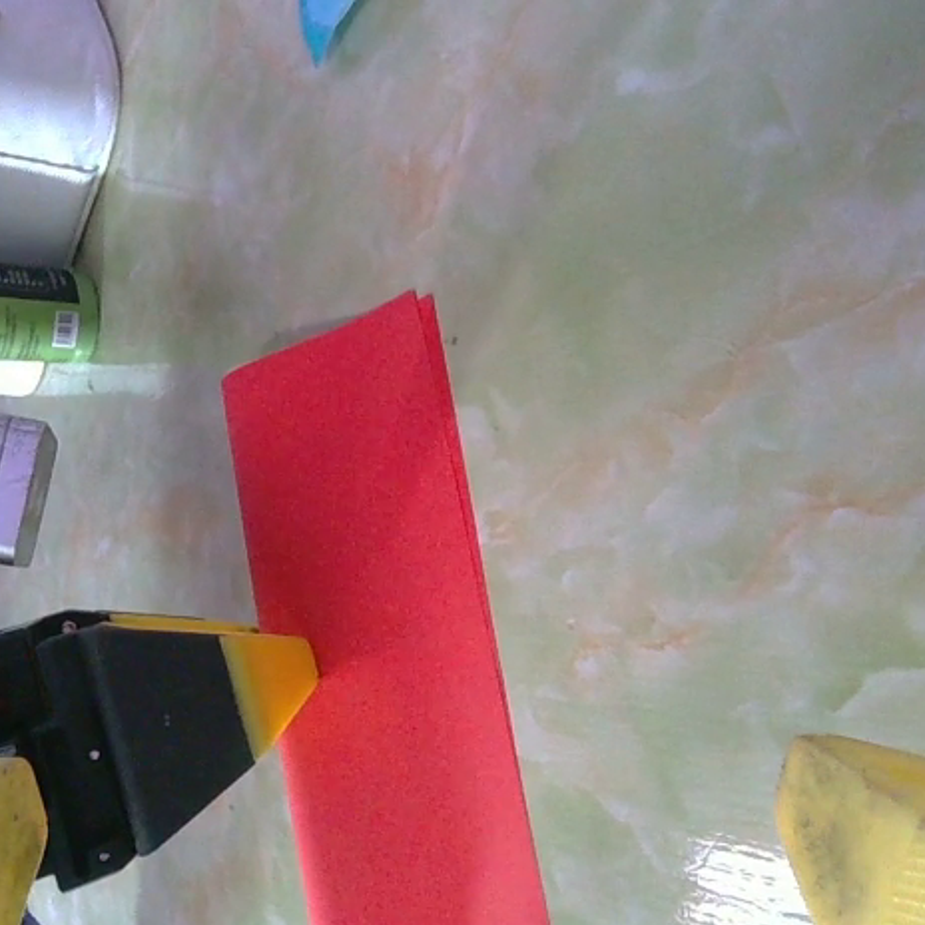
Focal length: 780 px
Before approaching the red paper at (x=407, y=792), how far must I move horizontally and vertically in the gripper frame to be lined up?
3 millimeters right, 112 millimeters down
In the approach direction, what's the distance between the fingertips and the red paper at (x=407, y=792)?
104 millimeters
